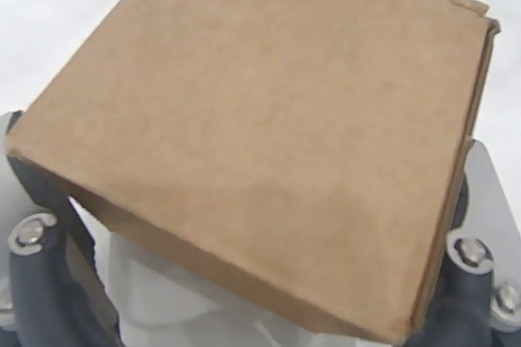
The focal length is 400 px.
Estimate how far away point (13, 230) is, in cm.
7.7
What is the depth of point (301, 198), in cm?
7.7
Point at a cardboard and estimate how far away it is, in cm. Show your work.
Position in the image: (269, 116)
Edges: (76, 52), (458, 189)
Size in the image = sqrt((458 - 76)^2 + (189 - 52)^2) = 406 px
Physical size: about 8.7 cm
Depth = focal length * physical size / size in the image = 400 * 8.7 / 406 = 8.6 cm
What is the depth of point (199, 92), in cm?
8.4
